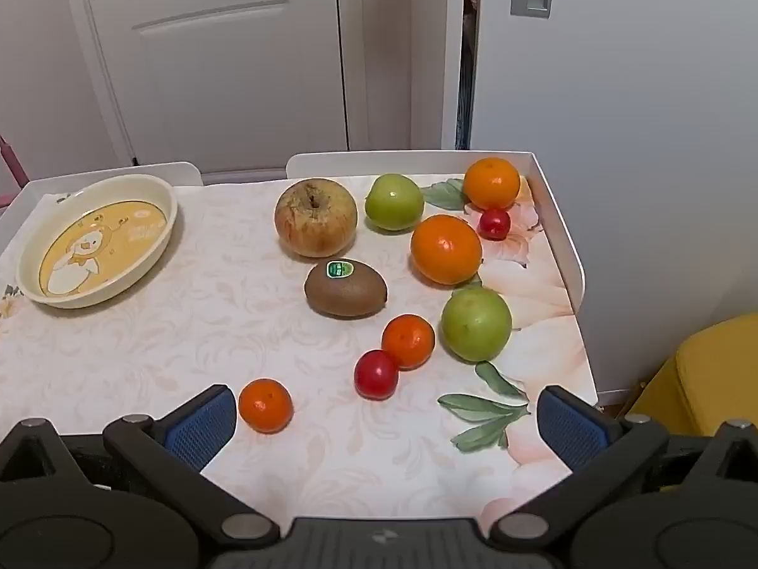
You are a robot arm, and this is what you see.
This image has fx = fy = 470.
<question>With only rightward moves allowed in the camera's view, which of the small orange fruit at <490, 179> or the small red fruit at <374, 370> should be moved to close the gap between them?
[a] the small orange fruit
[b] the small red fruit</question>
<answer>b</answer>
<question>In image pixel coordinates, with x growing rightward, does the small red fruit at <374, 370> have a smaller x value than the small orange fruit at <490, 179>?
[a] yes
[b] no</question>
<answer>a</answer>
